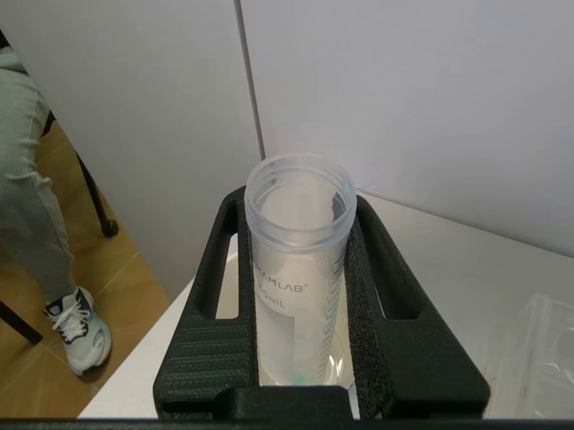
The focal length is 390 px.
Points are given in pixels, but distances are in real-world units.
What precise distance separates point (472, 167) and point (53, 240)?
0.997m

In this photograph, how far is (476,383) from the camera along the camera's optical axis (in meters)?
0.067

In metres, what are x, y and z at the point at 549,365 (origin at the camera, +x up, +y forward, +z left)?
(-0.065, 0.173, -0.113)

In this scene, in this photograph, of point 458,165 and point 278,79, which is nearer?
point 458,165

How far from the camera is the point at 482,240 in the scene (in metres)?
0.303

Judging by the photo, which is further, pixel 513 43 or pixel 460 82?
pixel 460 82

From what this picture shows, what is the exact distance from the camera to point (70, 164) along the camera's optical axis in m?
1.766

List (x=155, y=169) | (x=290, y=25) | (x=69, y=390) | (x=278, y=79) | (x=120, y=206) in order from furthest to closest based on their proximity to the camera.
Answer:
(x=69, y=390)
(x=120, y=206)
(x=155, y=169)
(x=278, y=79)
(x=290, y=25)

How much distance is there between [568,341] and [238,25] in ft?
0.927

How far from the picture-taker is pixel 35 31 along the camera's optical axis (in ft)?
1.490

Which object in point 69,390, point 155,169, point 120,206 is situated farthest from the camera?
point 69,390

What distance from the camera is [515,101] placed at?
232 millimetres

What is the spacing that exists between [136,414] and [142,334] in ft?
3.290

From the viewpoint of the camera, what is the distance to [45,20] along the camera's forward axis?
42.5 cm

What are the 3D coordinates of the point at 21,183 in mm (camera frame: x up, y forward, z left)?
(73, 835, 607)

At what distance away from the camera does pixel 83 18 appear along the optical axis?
38.7 cm

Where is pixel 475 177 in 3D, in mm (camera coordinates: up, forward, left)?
(27, 280, -132)

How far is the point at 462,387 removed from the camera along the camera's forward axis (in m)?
0.066

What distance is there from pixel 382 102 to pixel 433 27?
60mm

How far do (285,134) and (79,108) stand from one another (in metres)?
0.368

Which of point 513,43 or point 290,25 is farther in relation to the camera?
point 290,25

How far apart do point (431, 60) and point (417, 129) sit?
5.1cm

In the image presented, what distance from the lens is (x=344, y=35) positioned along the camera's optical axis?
25.6 centimetres
